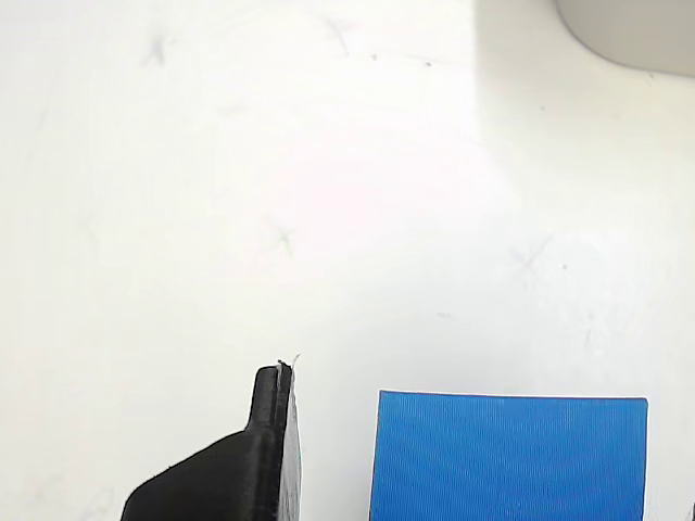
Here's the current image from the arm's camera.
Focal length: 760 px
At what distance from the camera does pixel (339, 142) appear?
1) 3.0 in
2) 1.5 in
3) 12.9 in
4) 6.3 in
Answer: 3)
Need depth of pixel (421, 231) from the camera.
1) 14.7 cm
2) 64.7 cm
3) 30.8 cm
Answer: 3)
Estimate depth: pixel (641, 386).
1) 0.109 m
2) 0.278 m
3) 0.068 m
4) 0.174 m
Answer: 2)
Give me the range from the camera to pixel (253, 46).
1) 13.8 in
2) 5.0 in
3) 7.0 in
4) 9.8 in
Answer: 1)
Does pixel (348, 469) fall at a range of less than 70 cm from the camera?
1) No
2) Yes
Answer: 2)
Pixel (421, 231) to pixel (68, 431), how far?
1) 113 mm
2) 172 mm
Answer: 2)
